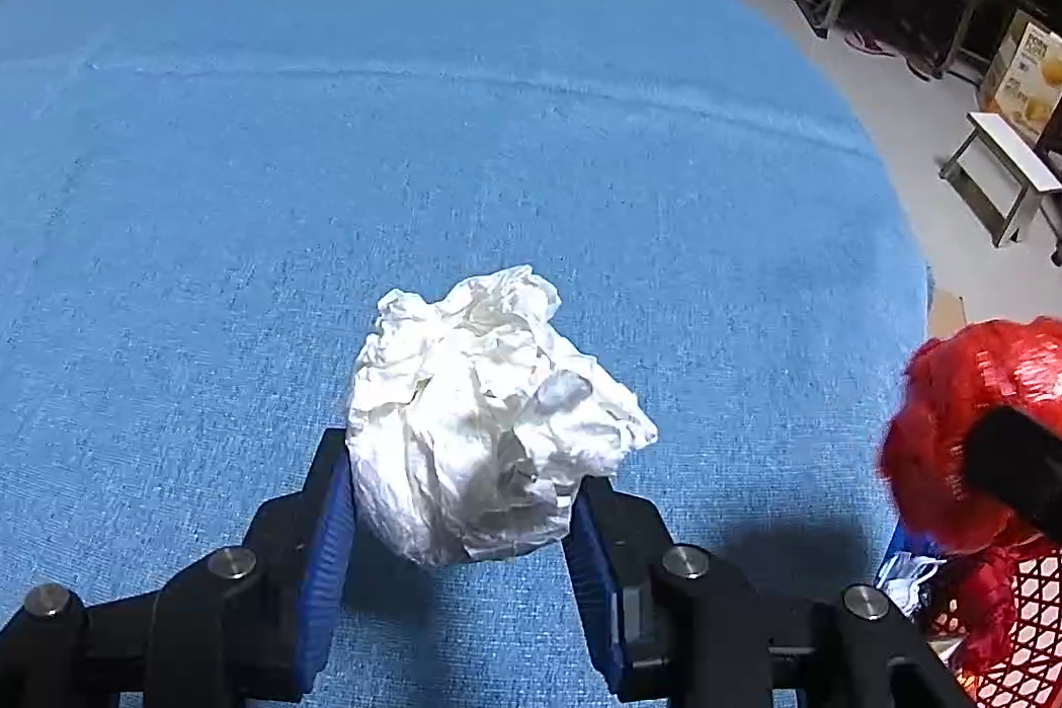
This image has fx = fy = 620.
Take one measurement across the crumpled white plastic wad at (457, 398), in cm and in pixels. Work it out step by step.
True span: about 5.5 cm
Edge pixels: (382, 299), (562, 537)
Span in the image = sqrt((562 - 382)^2 + (537 - 299)^2) = 298 px
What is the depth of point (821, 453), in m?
0.198
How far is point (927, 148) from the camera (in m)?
1.391
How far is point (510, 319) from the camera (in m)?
0.112
